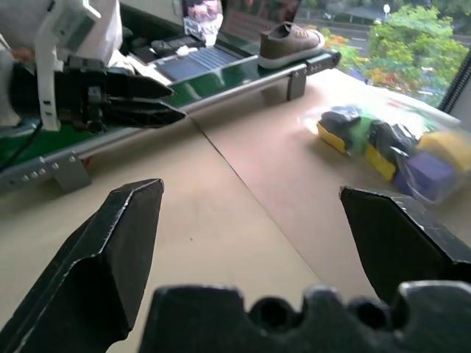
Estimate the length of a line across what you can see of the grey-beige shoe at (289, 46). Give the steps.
True span ≈ 7.3 cm
Edges: (282, 24), (294, 61)
Span in the image = √((294 - 282)² + (61 - 24)²) = 39 px
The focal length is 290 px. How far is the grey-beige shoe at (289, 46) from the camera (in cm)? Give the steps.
Distance = focal length · true span / span in the image = 290 · 7.3 / 39 = 54.3 cm
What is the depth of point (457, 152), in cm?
38.5
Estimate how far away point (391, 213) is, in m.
0.075
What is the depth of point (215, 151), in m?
0.490
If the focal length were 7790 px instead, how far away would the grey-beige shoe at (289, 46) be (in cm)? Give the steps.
Distance = focal length · true span / span in the image = 7790 · 7.3 / 39 = 1458.1 cm
